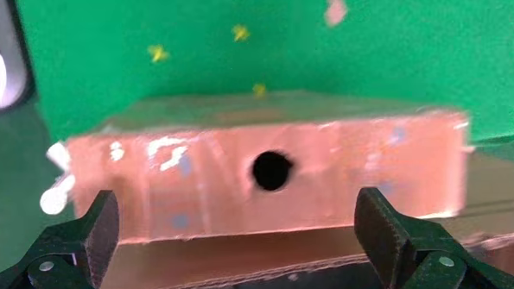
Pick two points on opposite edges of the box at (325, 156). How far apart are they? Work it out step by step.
True size ≈ 17.7 cm
Endpoints: (75, 176), (464, 146)
Apparent size = √((464 − 75)² + (176 − 146)²) = 390 px
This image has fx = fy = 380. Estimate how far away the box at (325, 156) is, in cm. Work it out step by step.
Distance = focal length × true size / apparent size = 380 × 17.7 / 390 = 17.2 cm
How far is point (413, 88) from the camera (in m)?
0.39
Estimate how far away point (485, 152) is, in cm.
39.8
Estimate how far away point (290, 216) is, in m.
0.18
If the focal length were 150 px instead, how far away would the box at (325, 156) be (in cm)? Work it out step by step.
Distance = focal length × true size / apparent size = 150 × 17.7 / 390 = 6.8 cm
